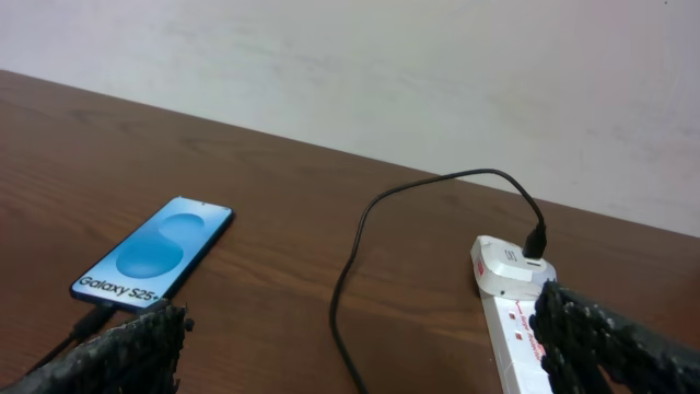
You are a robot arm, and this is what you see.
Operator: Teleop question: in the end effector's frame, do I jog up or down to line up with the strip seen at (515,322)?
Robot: down
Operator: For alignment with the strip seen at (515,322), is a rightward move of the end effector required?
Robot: yes
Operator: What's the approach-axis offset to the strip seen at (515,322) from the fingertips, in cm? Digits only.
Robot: 16.9
